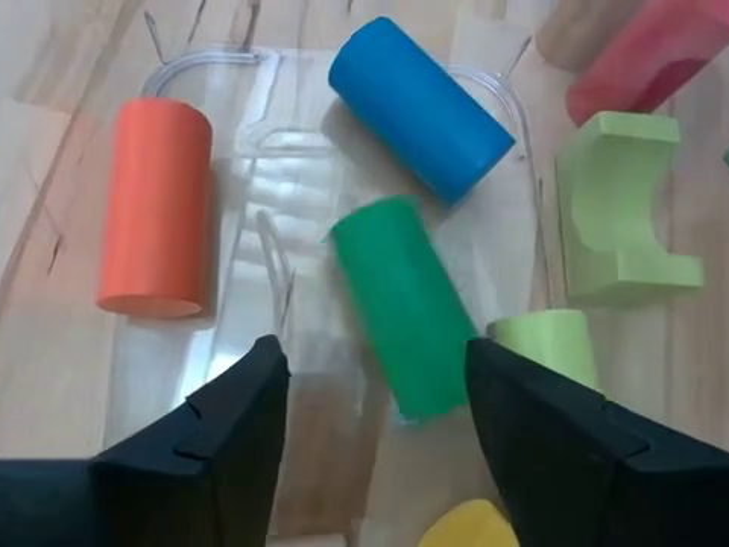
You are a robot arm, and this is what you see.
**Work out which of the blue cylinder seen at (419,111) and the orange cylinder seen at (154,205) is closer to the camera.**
the orange cylinder

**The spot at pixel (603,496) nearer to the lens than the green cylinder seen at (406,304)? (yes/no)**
yes

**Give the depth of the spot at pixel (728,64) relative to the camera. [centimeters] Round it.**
23 cm

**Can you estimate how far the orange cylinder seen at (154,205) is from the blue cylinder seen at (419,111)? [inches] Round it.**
3 in

